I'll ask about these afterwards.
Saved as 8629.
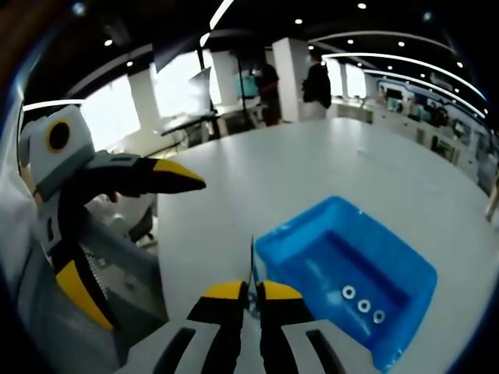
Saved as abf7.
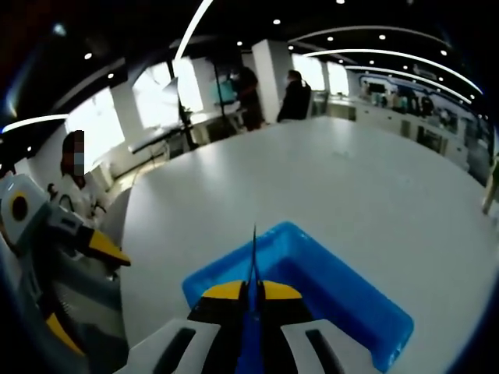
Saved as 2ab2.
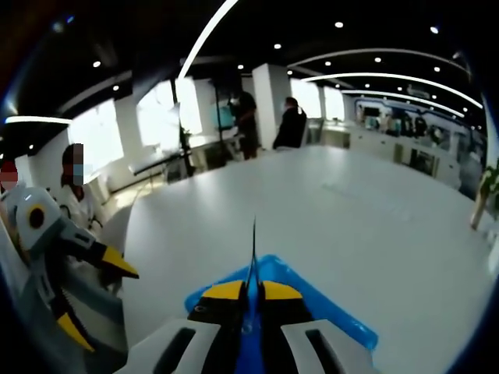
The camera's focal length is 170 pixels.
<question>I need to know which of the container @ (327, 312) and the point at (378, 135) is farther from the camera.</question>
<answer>the point at (378, 135)</answer>
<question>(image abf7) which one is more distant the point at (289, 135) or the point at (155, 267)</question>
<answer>the point at (289, 135)</answer>
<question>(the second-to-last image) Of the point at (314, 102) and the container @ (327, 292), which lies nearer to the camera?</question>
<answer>the container @ (327, 292)</answer>
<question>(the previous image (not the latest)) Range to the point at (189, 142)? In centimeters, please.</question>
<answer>83 cm</answer>
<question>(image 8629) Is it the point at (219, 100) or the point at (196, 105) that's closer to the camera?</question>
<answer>the point at (196, 105)</answer>
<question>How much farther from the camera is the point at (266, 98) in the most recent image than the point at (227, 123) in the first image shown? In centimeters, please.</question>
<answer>86 cm</answer>
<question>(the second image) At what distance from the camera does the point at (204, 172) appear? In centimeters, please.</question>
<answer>44 cm</answer>
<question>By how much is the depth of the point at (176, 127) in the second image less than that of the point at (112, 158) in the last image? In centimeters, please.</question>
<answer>223 cm</answer>
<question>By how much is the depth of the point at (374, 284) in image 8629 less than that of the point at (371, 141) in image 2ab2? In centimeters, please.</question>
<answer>163 cm</answer>
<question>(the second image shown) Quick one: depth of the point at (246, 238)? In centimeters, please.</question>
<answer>23 cm</answer>
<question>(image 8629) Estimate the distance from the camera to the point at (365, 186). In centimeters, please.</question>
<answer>28 cm</answer>
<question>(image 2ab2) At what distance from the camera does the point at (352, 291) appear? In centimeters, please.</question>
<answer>17 cm</answer>
